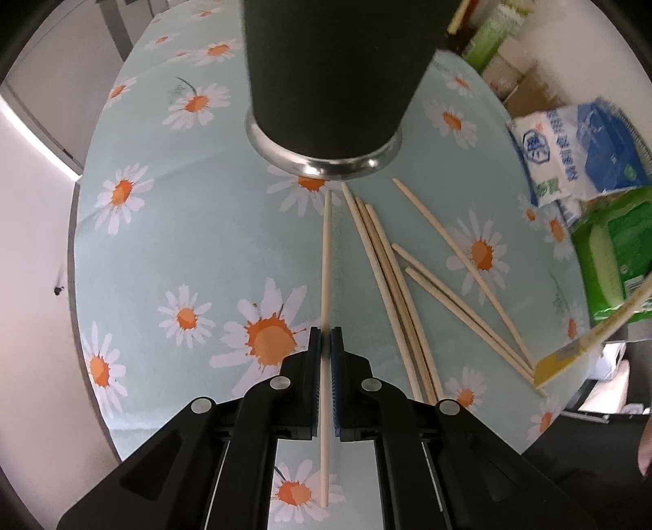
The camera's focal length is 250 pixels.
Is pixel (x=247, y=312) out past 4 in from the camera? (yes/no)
yes

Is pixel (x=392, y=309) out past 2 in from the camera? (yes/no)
yes

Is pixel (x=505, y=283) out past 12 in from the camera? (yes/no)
no

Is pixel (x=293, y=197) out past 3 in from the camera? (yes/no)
yes

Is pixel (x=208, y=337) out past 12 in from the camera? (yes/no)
no

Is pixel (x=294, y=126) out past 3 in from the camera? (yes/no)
yes

